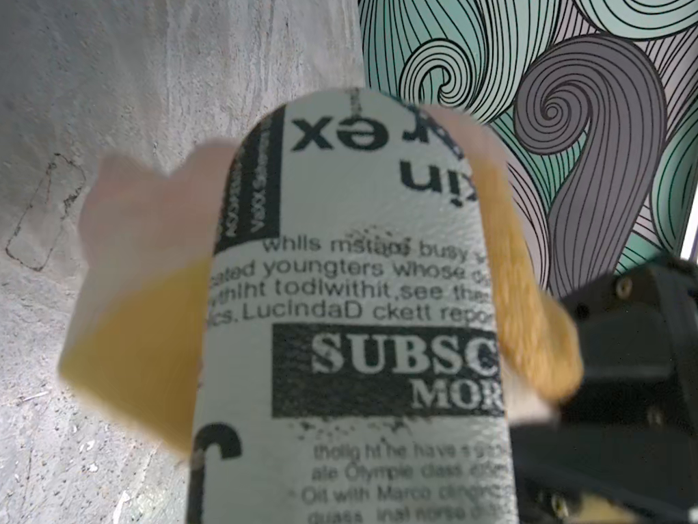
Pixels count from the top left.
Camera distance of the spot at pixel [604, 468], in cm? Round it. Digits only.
12

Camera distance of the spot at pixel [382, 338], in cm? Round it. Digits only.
9

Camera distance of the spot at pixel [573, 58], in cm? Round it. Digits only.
58

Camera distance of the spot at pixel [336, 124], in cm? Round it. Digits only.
11

